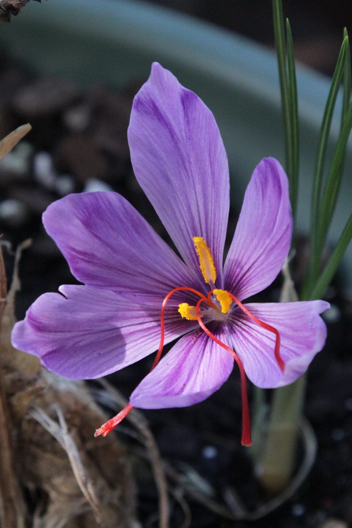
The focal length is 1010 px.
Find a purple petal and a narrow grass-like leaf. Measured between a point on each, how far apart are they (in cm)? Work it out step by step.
Purple petal: pixel (180, 164), depth ≈ 14.8 cm
Narrow grass-like leaf: pixel (322, 159), depth ≈ 16.7 cm
Difference across the image ≈ 2.4 cm
Depth difference = 16.7 − 14.8 = 1.9 cm
Distance = √(difference across the image² + depth difference²) = √(2.4² + 1.9²) = 3.1 cm
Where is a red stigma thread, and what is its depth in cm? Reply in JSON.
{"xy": [156, 361], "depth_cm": 14.4}
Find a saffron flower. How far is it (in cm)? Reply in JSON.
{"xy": [173, 279], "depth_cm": 15.8}
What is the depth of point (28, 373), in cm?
17.3
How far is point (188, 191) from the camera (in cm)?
15.1
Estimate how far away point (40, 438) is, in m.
0.18
